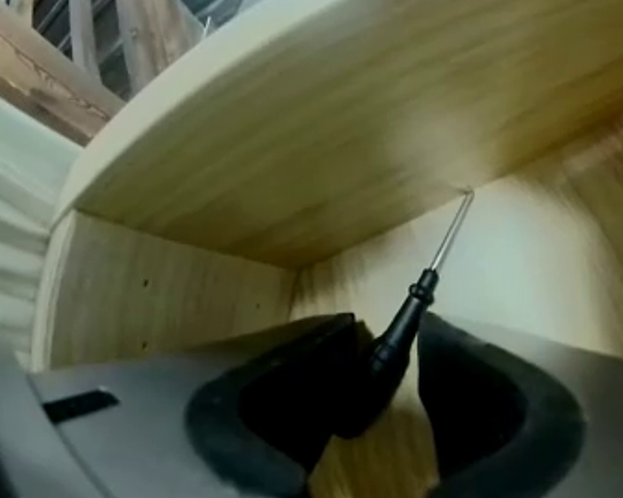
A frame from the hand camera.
camera depth of the screwdriver located at (419, 291) (cm): 12
3D distance between the point at (332, 289) and the screwdriver located at (419, 291) (cm): 4
the drawer located at (536, 65) depth from viewpoint (cm): 4
point-to-point distance the drawer located at (536, 65)–the point at (386, 132) (cm): 4
the point at (572, 139) observed depth (cm): 8
